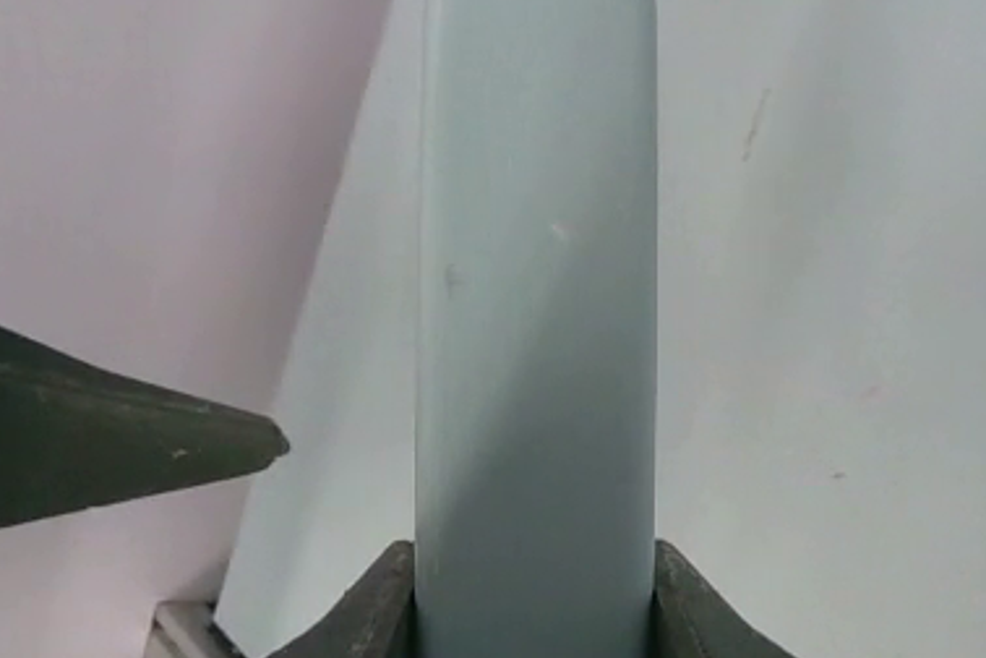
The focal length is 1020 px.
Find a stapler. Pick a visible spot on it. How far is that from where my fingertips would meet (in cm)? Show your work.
Where the fingertips would meet: pixel (526, 544), depth ≈ 14.9 cm
Stapler: pixel (536, 340), depth ≈ 11.6 cm
Forward = object depth - fingertip depth = 11.6 - 14.9 = -3.3 cm
Right of the fingertips ≈ 0.1 cm
Down from the fingertips ≈ -2.7 cm
Total distance = sqrt(forward^2 + right^2 + down^2) = sqrt((-3.3)^2 + 0.1^2 + (-2.7)^2) = 4.3 cm
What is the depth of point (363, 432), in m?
0.48
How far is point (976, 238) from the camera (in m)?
0.28
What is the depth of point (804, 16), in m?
0.33
